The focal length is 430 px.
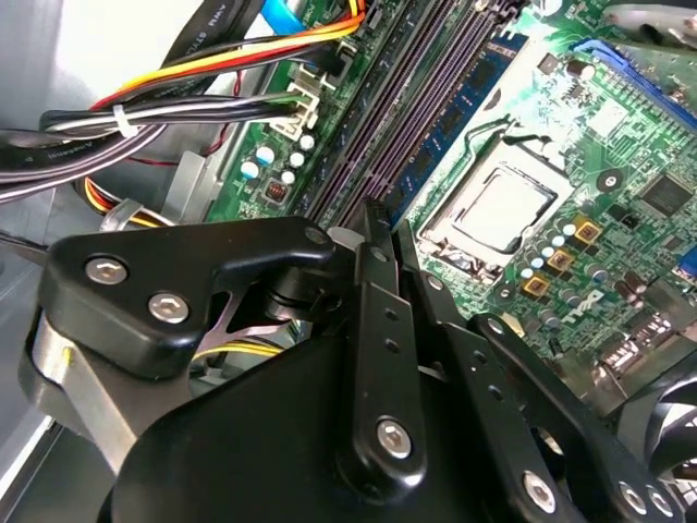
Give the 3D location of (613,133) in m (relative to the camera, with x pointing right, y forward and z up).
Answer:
(0.117, 0.187, 0.055)

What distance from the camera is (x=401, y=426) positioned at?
69 millimetres

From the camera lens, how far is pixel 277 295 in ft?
0.367

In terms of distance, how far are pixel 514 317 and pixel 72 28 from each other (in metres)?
0.253

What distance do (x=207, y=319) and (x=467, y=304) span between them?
185mm

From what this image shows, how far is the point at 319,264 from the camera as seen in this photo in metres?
0.113

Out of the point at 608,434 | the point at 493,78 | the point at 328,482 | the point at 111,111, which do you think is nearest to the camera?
the point at 328,482

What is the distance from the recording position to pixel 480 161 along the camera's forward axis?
0.190 meters

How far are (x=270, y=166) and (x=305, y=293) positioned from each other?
92 millimetres

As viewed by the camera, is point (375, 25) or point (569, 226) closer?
point (375, 25)

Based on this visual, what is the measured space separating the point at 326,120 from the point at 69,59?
11.5 centimetres

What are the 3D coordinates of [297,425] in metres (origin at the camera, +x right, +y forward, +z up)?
(-0.008, 0.069, -0.027)

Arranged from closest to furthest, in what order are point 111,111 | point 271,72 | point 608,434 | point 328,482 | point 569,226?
point 328,482, point 608,434, point 111,111, point 271,72, point 569,226

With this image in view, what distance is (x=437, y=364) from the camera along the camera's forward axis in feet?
0.330

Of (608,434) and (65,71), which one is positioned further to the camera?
(65,71)

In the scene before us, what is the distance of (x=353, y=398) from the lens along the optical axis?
0.070 metres

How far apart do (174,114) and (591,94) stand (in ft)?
0.537

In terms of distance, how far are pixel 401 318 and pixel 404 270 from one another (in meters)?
0.040

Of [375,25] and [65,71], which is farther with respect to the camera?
[65,71]

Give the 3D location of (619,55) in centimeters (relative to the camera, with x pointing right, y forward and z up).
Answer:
(10.0, 15.6, 7.4)

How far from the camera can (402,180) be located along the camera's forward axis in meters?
0.172

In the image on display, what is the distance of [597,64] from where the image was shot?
0.171m

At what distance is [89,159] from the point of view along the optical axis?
132 millimetres
